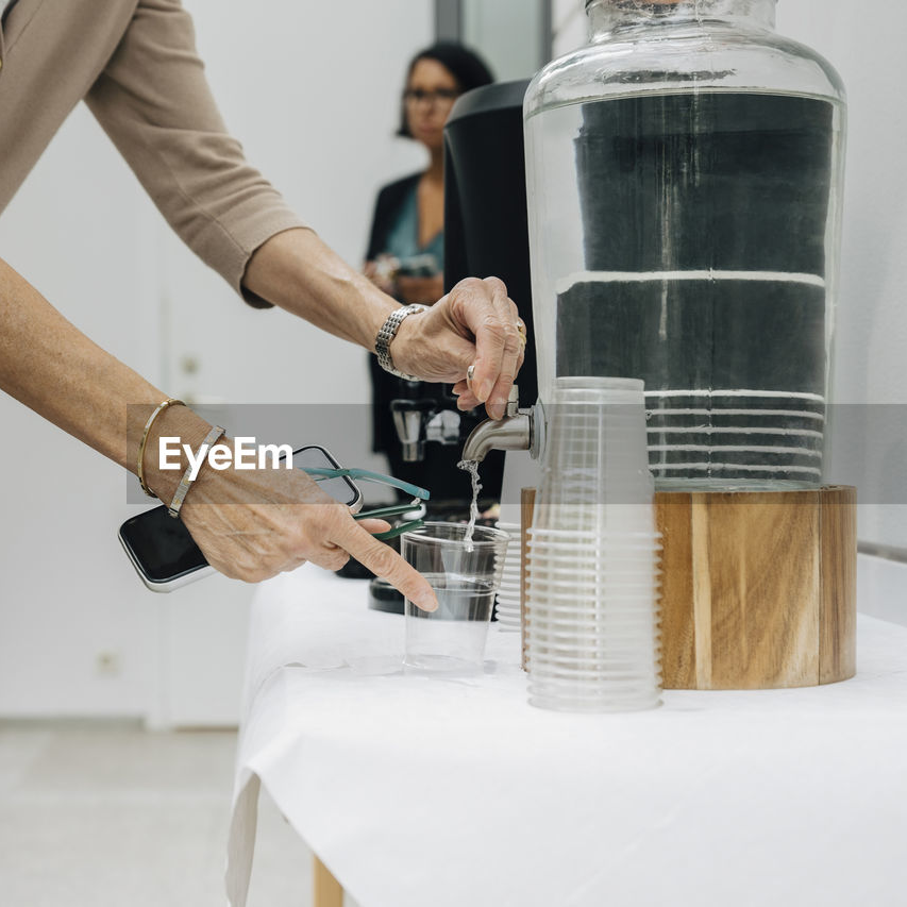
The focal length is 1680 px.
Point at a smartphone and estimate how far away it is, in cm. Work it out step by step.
Pixel: (179, 548)
Opposite edges: (132, 564), (350, 480)
Size in the image = sqrt((350 - 132)^2 + (564 - 480)^2) = 234 px
True size ≈ 14.4 cm
Distance from the camera = focal length * true size / size in the image = 1680 * 14.4 / 234 = 103.4 cm
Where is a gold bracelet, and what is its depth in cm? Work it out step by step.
Pixel: (145, 441)
Opposite edges: (141, 489), (168, 397)
Size in the image = sqrt((168 - 141)^2 + (489 - 397)^2) = 96 px
True size ≈ 5.7 cm
Distance from the camera = focal length * true size / size in the image = 1680 * 5.7 / 96 = 99.8 cm
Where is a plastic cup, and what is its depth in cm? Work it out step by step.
Pixel: (453, 594)
Opposite edges: (441, 673), (463, 523)
Size in the image = sqrt((463 - 441)^2 + (673 - 523)^2) = 152 px
True size ≈ 9.3 cm
Distance from the camera = focal length * true size / size in the image = 1680 * 9.3 / 152 = 102.8 cm
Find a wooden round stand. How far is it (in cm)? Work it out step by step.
Pixel: (756, 587)
Opposite edges: (524, 524), (854, 595)
Size in the image = sqrt((854 - 524)^2 + (595 - 524)^2) = 338 px
True size ≈ 19.6 cm
Distance from the camera = focal length * true size / size in the image = 1680 * 19.6 / 338 = 97.4 cm
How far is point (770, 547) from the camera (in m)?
0.969
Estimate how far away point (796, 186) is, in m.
1.058
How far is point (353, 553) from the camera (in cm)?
95.6
